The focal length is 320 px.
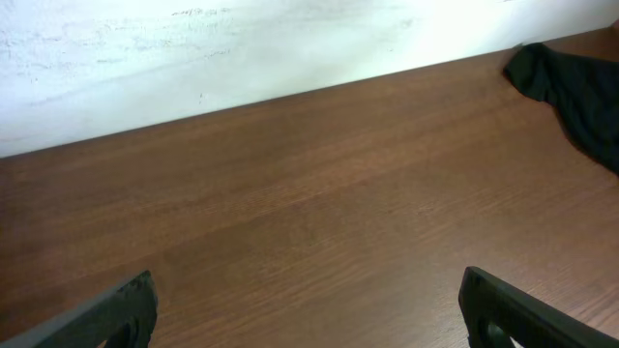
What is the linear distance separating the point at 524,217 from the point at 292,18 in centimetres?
39.8

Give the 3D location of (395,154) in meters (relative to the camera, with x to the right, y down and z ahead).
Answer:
(0.116, -0.028, 0.430)

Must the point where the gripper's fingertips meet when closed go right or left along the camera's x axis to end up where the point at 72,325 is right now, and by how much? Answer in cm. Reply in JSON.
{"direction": "left", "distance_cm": 4.8}

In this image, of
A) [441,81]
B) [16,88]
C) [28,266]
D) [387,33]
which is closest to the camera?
[16,88]

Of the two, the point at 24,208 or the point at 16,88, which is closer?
the point at 16,88

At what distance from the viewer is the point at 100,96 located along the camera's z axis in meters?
0.31

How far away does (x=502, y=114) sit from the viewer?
50.9cm

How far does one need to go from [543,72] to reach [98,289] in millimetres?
729

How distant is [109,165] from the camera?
0.34m

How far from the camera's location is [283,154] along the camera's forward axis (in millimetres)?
394

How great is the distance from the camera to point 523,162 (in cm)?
47.3

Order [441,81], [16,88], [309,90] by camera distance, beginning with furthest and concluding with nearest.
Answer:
[441,81] > [309,90] > [16,88]

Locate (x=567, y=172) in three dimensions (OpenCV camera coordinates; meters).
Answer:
(0.400, -0.004, 0.484)

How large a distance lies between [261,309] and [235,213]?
0.10 metres

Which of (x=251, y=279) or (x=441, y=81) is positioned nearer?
(x=251, y=279)

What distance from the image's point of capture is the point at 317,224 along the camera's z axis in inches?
14.32

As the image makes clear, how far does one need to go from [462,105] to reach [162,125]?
441 mm

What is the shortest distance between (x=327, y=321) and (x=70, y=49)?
33.8 centimetres

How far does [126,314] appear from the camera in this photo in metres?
0.08

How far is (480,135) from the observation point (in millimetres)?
479

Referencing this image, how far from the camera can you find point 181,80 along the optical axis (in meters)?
0.33

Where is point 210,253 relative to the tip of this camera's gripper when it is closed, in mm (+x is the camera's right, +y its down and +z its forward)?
(-103, 48, 231)

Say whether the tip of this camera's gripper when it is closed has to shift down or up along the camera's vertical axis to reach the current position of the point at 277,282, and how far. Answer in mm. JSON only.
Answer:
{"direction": "down", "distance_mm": 79}

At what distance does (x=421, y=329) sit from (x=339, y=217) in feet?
0.49

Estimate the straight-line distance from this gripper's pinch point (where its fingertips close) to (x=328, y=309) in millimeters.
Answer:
256

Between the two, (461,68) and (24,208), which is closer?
(24,208)

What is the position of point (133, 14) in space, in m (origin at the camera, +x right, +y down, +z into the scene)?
(-0.141, -0.128, 0.249)
